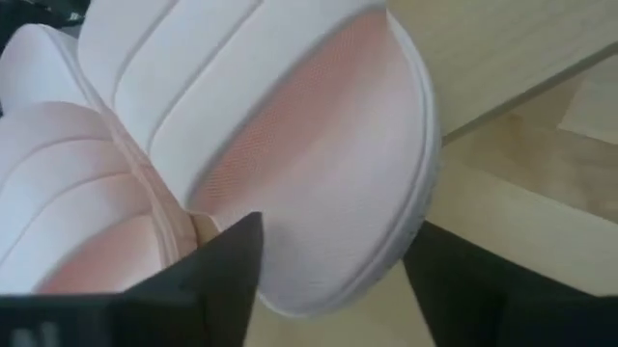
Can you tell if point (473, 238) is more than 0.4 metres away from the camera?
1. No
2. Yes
1
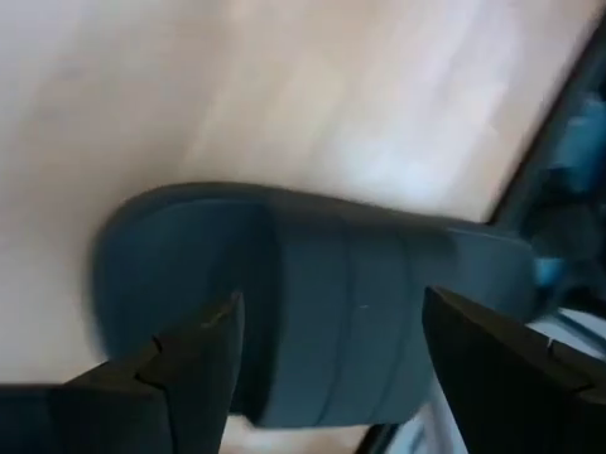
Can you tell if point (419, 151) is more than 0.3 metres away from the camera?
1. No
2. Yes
1
